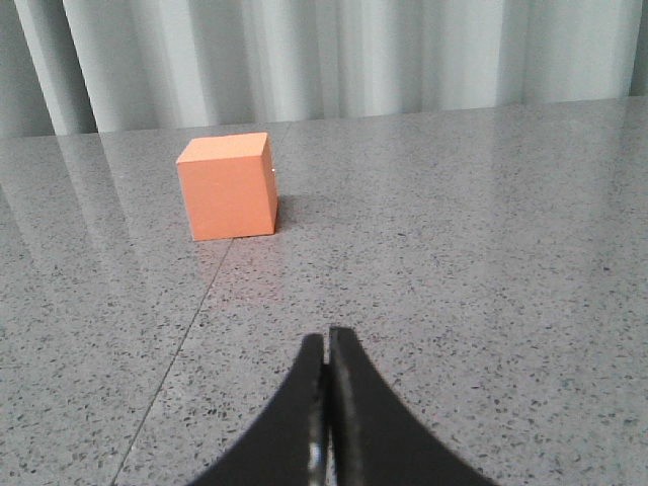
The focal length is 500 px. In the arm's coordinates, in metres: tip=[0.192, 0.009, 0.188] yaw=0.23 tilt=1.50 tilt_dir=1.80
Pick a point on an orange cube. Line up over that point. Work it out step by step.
Orange cube: at (228, 184)
Going straight down, the gripper lands: below the picture
Error right in the picture ~ -0.074 m
Error up in the picture ~ 0.245 m
Picture right, in the arm's axes = (cos(yaw), sin(yaw)) = (cos(0.23), sin(0.23)) = (0.974, 0.228)
Picture up, in the arm's axes = (-sin(yaw), cos(yaw)) = (-0.228, 0.974)
Move = error right * picture right + error up * picture up = -0.074 * (0.974, 0.228) + 0.245 * (-0.228, 0.974) = (-0.128, 0.222) m
Goal = tip + move = (0.192, 0.009) + (-0.128, 0.222) = (0.064, 0.231) m
Length of the move = sqrt((-0.128)**2 + 0.222**2) = 0.256 m
Lined up before moving (within 0.02 m)? 0.256 >= 0.02, so no
